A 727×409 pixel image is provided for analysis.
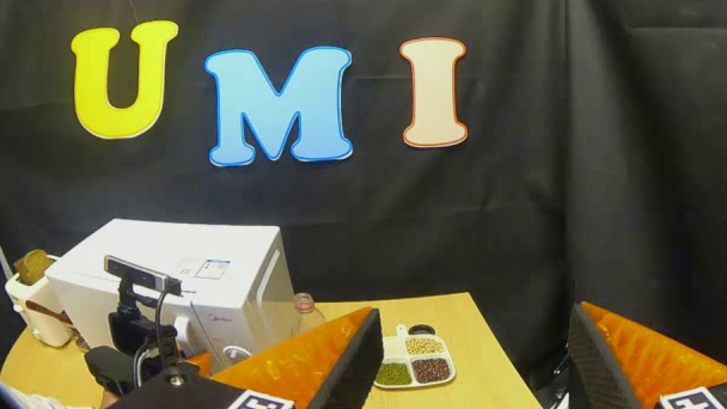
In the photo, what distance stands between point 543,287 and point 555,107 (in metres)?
0.560

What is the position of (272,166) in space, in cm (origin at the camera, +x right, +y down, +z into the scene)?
(-20.7, -8.8, 83.8)

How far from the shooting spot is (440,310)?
2.659 ft

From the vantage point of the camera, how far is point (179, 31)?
745mm

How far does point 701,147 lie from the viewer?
0.471 m

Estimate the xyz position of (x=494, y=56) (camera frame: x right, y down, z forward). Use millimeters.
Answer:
(306, -408, 826)

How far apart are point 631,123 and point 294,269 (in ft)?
2.786

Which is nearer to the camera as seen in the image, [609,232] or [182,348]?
[182,348]

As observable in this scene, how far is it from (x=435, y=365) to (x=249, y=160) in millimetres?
602

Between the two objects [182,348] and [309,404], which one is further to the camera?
[182,348]

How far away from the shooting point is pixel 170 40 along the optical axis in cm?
74.7

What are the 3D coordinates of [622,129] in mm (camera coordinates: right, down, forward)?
(545, -173, 665)

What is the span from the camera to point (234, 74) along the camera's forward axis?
30.96 inches

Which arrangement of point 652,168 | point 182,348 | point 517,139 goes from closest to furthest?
point 182,348 < point 652,168 < point 517,139

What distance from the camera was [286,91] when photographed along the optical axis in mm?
804

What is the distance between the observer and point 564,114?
81.8 centimetres

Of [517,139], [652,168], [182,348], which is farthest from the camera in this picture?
[517,139]

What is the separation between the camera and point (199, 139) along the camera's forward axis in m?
0.812

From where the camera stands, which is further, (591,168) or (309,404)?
(591,168)

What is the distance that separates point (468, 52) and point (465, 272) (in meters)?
0.618

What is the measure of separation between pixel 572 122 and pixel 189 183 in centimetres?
90.8

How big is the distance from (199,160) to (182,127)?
3.72 inches

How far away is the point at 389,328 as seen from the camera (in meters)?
0.768
